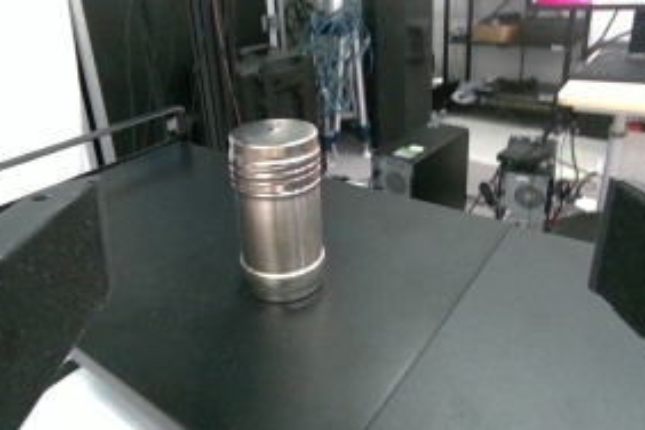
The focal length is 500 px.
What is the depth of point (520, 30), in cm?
265.8
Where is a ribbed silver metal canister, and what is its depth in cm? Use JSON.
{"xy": [275, 152], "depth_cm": 20.8}
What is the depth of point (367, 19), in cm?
238.1
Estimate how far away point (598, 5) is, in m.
1.33
